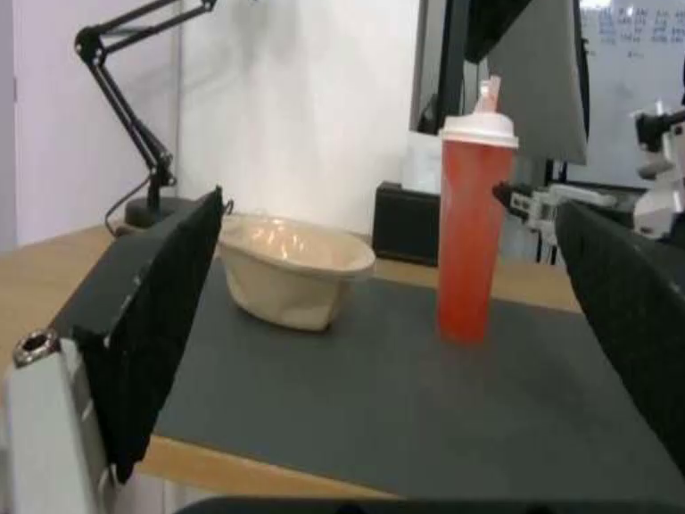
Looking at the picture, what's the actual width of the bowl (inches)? 5.7
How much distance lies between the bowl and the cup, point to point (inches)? 7.6
